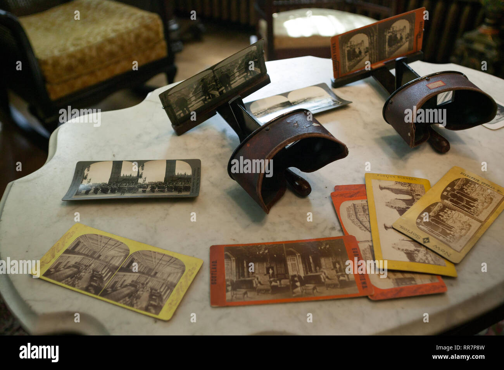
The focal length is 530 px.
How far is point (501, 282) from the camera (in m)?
0.578
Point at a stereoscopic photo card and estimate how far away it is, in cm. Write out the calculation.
Location: (120, 270)
Opposite edges: (45, 253), (188, 287)
Span in the image = √((188 - 45)² + (287 - 253)²) = 147 px
True span ≈ 16.5 cm
Distance from the camera = focal length × true span / span in the image = 530 × 16.5 / 147 = 59.5 cm
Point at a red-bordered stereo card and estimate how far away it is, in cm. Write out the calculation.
Location: (285, 272)
Opposite edges: (210, 276), (364, 273)
Span in the image = √((364 - 210)² + (276 - 273)²) = 154 px
True span ≈ 17.2 cm
Distance from the camera = focal length × true span / span in the image = 530 × 17.2 / 154 = 59.2 cm
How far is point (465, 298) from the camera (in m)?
0.564
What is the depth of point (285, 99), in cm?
81.6
